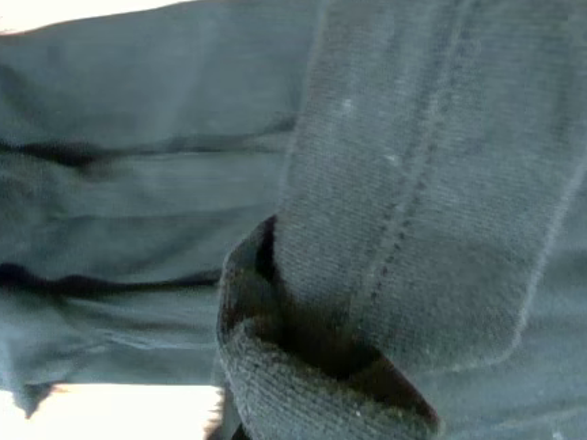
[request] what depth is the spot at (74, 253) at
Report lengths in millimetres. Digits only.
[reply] 214
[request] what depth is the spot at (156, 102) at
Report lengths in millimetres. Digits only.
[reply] 176
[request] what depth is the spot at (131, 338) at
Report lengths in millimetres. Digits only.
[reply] 220
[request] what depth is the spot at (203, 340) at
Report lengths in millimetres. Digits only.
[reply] 211
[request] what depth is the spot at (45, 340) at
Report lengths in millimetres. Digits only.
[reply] 234
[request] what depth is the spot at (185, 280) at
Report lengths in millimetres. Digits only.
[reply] 203
